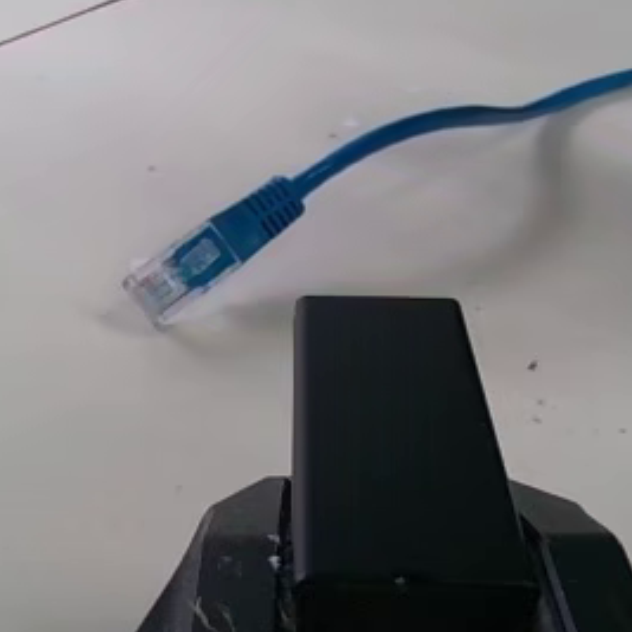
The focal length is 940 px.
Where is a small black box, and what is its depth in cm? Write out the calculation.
Pixel: (415, 592)
Endpoints: (297, 616), (531, 616)
Size in pixels = 531 − 297 = 234 px
Real size ≈ 1.8 cm
Depth = focal length × real size ÷ size in pixels = 940 × 1.8 ÷ 234 = 7.2 cm
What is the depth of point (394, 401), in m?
0.08
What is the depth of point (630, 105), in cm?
26.8
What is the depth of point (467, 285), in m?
0.20
